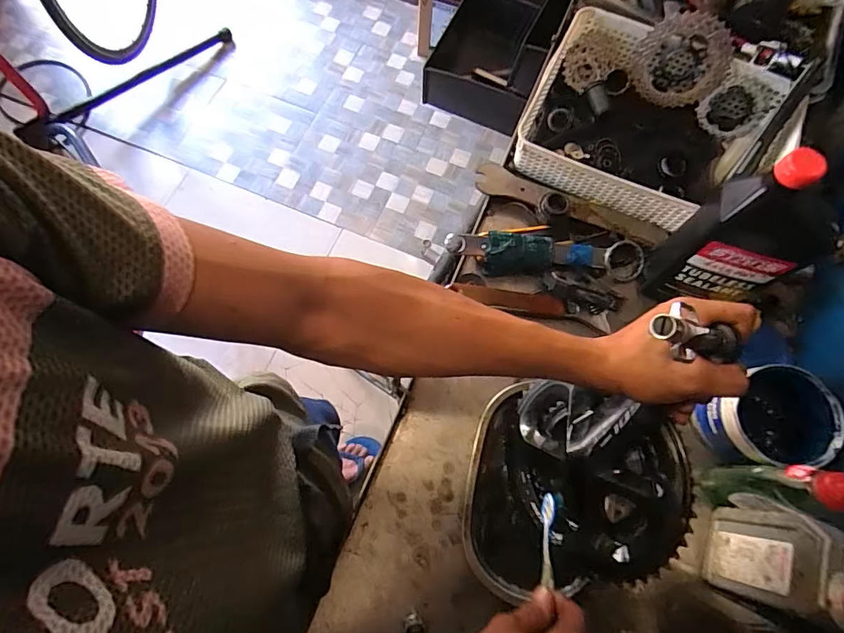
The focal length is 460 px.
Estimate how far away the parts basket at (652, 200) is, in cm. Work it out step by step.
Opposite edges: (555, 52), (761, 132)
True size ≈ 30.1 cm
Size in pixels = sqrt((761 - 555)^2 + (132 - 52)^2) = 221 px
Depth = focal length * true size / size in pixels = 460 * 30.1 / 221 = 62.7 cm
